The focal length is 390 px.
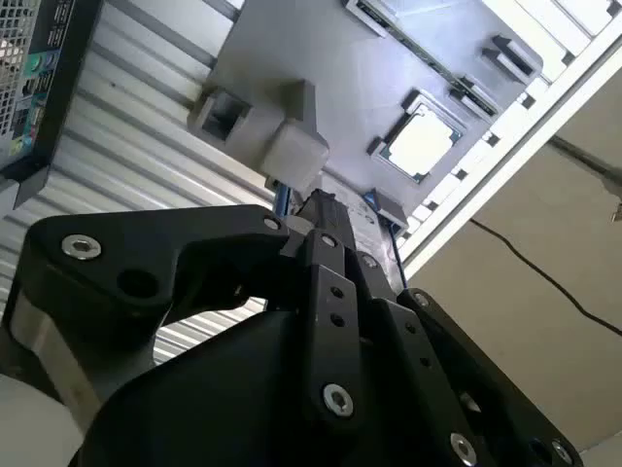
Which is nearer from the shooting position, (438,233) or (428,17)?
(428,17)

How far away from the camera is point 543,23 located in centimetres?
28.9

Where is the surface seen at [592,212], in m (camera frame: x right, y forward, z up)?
(0.959, 1.290, 0.065)

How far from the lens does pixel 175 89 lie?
0.315 metres

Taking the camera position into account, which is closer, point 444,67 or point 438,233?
point 444,67

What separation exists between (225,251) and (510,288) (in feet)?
5.283

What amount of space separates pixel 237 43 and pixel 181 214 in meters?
0.242

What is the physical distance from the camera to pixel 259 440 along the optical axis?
62mm

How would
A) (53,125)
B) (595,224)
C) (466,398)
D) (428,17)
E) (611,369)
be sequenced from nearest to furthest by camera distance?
1. (466,398)
2. (428,17)
3. (53,125)
4. (595,224)
5. (611,369)

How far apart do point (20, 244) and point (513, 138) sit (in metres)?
0.494

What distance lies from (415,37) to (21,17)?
0.854 feet

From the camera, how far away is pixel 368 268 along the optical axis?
120 millimetres

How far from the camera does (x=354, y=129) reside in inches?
12.88

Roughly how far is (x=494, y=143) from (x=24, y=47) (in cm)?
36.2

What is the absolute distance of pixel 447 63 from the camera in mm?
298

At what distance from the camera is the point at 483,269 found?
1.426 metres

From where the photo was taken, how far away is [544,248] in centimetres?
137.5

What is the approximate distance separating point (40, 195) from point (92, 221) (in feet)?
1.176

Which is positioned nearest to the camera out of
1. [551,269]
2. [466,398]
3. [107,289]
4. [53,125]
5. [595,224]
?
[107,289]

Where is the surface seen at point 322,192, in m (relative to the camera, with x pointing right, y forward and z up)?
(0.006, 0.170, 0.017)

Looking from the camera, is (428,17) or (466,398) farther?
(428,17)

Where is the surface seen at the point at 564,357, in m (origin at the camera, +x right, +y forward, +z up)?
(1.145, 1.709, -0.564)

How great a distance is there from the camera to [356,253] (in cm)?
12.5
